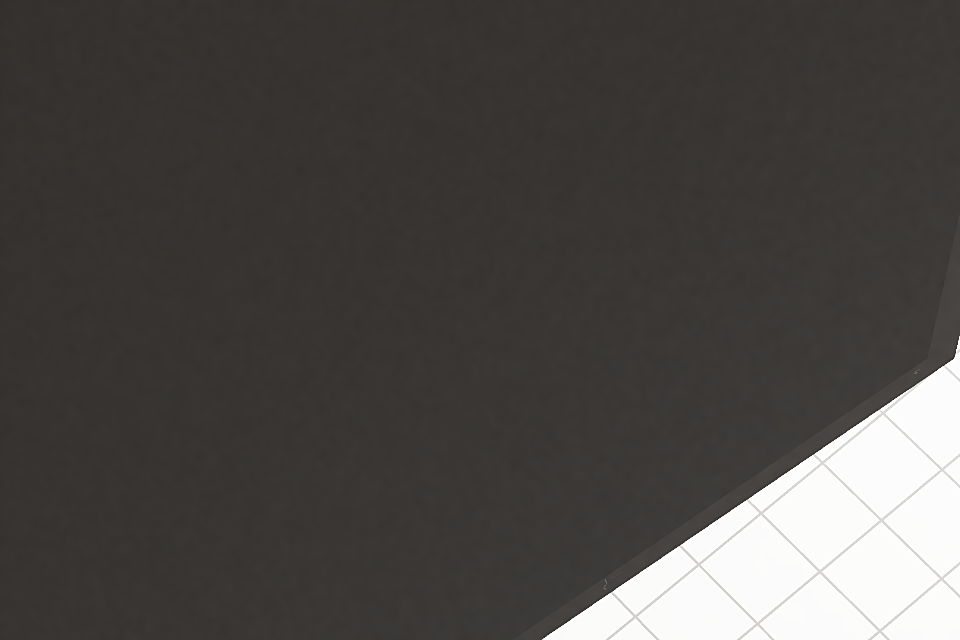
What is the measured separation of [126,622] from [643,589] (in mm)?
285

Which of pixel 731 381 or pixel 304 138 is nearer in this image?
pixel 304 138

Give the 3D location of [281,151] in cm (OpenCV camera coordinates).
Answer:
(-2.6, -2.2, 44.4)

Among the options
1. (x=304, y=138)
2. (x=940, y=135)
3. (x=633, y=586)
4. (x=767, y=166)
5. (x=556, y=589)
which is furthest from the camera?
(x=633, y=586)

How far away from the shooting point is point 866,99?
55.3cm

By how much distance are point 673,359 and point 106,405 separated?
0.147 metres

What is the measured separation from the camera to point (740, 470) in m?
0.651

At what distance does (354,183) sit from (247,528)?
0.277 feet

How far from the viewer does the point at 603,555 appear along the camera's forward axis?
63.9 cm

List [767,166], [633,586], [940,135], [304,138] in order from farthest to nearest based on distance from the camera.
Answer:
[633,586] > [940,135] > [767,166] > [304,138]

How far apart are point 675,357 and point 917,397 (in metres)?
0.243

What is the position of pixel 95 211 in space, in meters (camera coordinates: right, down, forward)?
(-0.049, -0.014, 0.425)

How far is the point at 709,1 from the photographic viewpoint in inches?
19.27

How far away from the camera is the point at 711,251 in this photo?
1.838ft

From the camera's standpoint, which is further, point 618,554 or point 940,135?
point 618,554

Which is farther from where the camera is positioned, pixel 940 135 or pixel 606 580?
pixel 606 580

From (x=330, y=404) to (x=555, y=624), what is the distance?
0.501 ft

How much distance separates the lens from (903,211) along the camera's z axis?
0.601 m

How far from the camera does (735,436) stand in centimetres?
63.5

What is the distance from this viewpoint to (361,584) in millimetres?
574

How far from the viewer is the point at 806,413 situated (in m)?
0.650

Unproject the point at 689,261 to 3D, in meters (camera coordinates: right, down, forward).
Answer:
(0.035, -0.010, 0.557)

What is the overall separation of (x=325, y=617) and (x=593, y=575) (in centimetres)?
8.4
